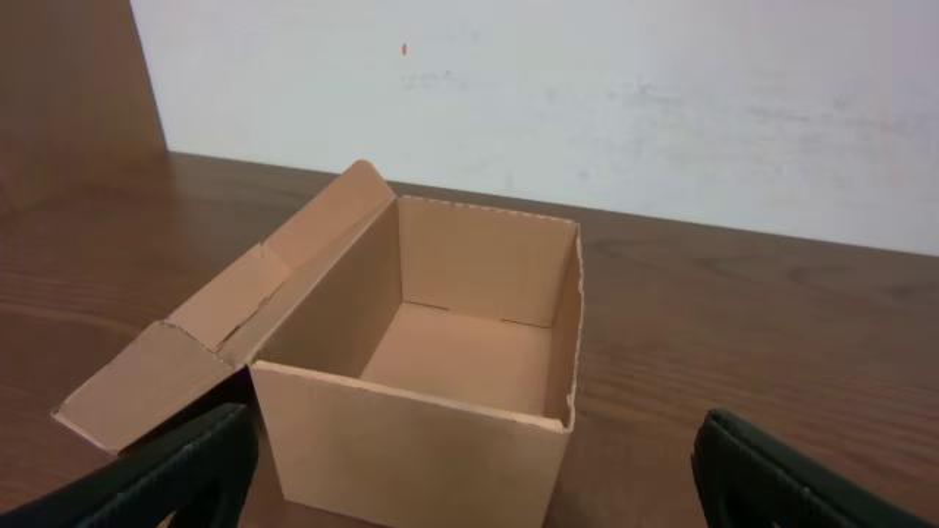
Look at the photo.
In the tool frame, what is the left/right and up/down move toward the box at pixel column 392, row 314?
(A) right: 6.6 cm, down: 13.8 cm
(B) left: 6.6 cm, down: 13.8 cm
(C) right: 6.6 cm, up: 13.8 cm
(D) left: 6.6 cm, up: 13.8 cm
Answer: B
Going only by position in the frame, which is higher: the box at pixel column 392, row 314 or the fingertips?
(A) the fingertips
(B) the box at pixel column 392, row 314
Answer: B
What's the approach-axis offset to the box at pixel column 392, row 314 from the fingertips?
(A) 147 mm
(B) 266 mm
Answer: B
